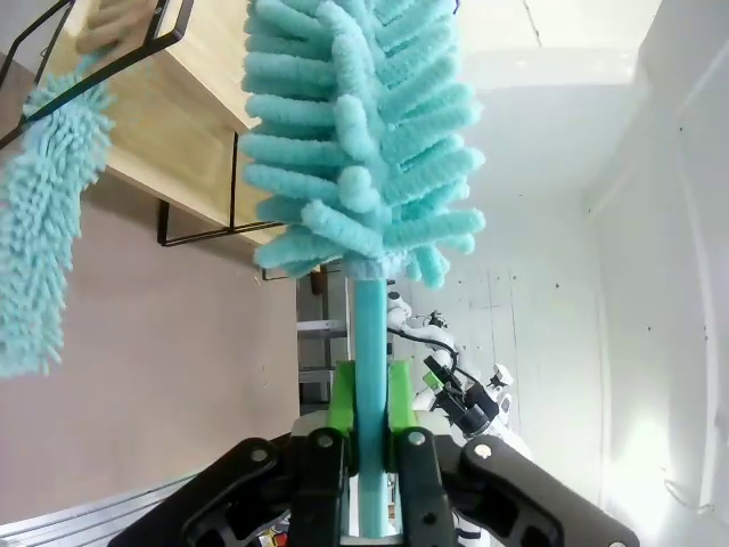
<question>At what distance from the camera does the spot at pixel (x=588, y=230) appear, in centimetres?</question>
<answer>330.9cm</answer>
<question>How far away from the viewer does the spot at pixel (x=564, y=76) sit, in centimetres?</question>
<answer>192.2cm</answer>
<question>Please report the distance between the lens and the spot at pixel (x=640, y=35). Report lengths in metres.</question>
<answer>1.605m</answer>
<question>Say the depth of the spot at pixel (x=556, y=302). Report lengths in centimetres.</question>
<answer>337.5cm</answer>
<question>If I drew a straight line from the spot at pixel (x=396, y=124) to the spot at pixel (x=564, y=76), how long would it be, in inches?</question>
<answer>93.9in</answer>
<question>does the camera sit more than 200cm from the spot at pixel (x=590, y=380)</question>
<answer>yes</answer>
